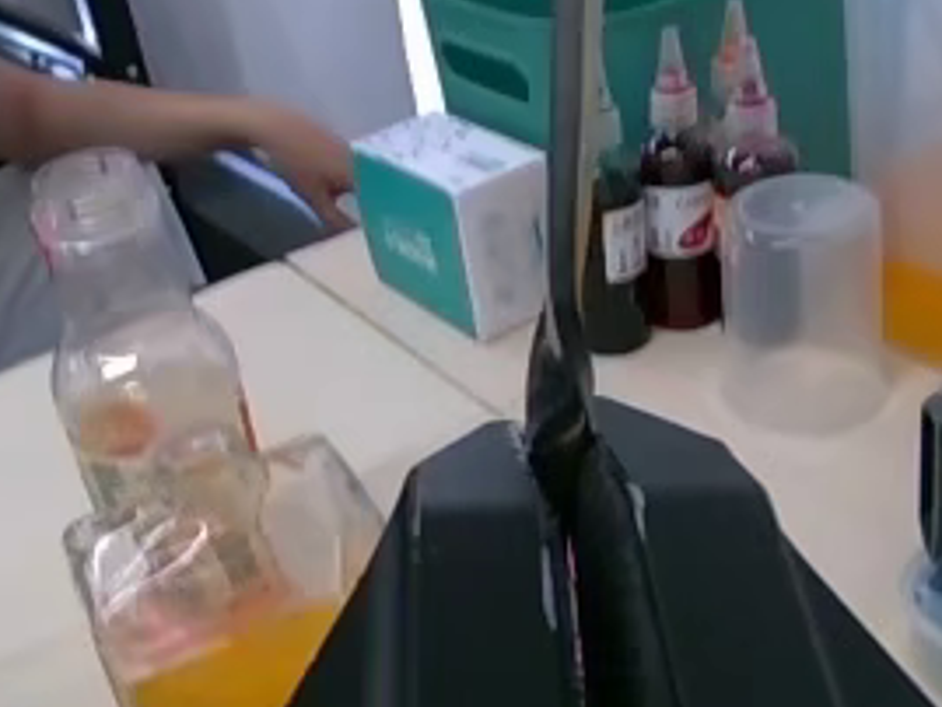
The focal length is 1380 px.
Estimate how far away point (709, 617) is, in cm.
6.9
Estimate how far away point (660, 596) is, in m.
0.070
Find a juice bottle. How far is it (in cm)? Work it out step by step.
Pixel: (677, 159)
Edge pixels: (681, 47), (681, 327)
Span in pixels = 327 - 47 = 280 px
Actual span ~ 13.0 cm
Distance = focal length * actual span / span in pixels = 1380 * 13.0 / 280 = 64.1 cm
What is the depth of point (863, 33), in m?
0.575
